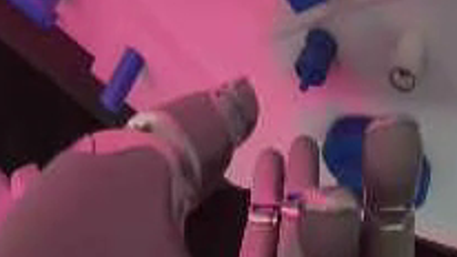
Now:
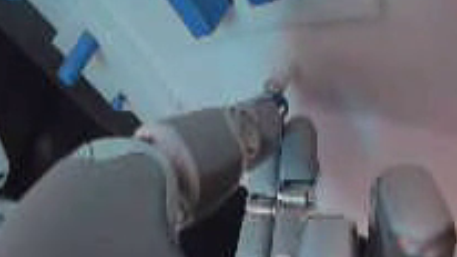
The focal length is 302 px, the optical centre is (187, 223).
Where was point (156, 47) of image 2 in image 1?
[218, 51]
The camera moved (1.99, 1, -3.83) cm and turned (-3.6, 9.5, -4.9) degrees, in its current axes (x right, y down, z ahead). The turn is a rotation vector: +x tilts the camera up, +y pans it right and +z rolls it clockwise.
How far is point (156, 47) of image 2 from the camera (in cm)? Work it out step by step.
Match in image 1: (218, 51)
Lens distortion: too large to triangulate
Depth ≈ 19.6 cm
